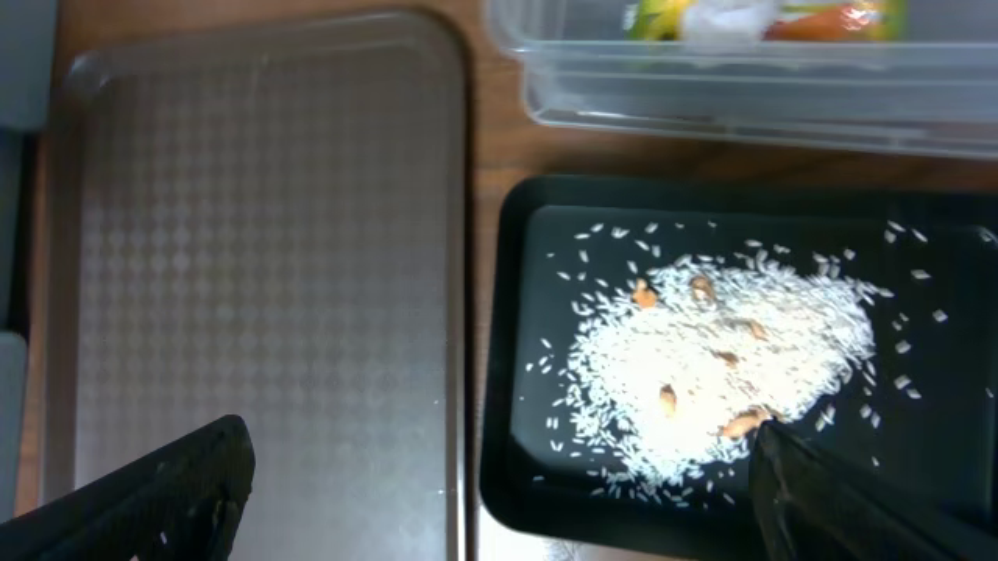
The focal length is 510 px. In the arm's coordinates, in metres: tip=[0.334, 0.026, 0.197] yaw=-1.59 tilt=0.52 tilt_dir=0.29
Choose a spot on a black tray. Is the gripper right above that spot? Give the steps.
Black tray: pixel (930, 444)
Going straight down, the gripper lands at: (556, 360)
Offset right in the image ≈ 0.196 m
Offset up in the image ≈ -0.040 m
Image right, in the arm's axes = (cos(yaw), sin(yaw)) = (cos(-1.59), sin(-1.59)) = (-0.019, -1.000)
Image up, in the arm's axes = (-sin(yaw), cos(yaw)) = (1.000, -0.019)
Move = offset right × image right + offset up × image up = 0.196 × (-0.019, -1.000) + (-0.040) × (1.000, -0.019) = (-0.044, -0.195) m
New position = tip + move = (0.334, 0.026) + (-0.044, -0.195) = (0.290, -0.169) m
Length of the move = √((-0.044)² + (-0.195)²) = 0.200 m
Lined up (within 0.02 m)? 0.200 ≥ 0.02, so no
